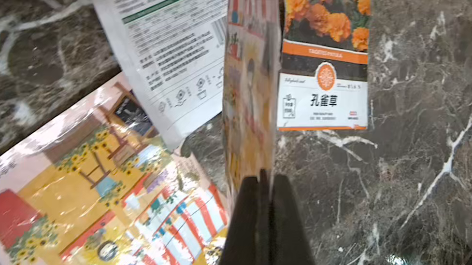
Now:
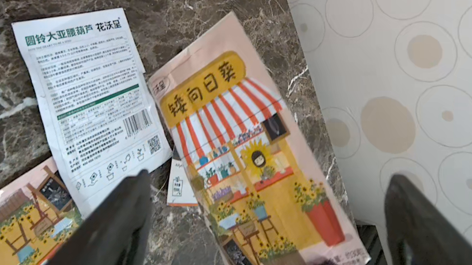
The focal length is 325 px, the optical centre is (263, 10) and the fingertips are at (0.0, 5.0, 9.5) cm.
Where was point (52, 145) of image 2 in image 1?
[120, 56]
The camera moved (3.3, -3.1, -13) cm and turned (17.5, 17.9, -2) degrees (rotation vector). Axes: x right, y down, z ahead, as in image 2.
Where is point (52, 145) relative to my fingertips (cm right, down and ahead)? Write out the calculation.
In image 1: (120, 56)
Lens distortion: small
With the camera's turn undone = (120, 56) rotated by (-17.5, -17.9, 2) degrees = (-58, 183)
Parallax in x = -58 − 52 = -110 px
Pixels from centre = -58 − 263 = -321 px
Depth = (focal length × move right − pixels from centre × move ahead) ÷ parallax = (325 × 3.3 − (-321) × (-13)) ÷ (-110) = (1072.5 − 4173) ÷ (-110) = -3100.5 ÷ (-110) = 28.2 cm
Right of the camera ≈ -18.3 cm
Down from the camera ≈ 11.0 cm
From the fingertips = (right, down, depth) − fingertips = (-18.3, 11.0, 28.2) − (0.0, 5.0, 9.5) = (-18.3, 6.0, 18.7) cm
Between the fingers? no
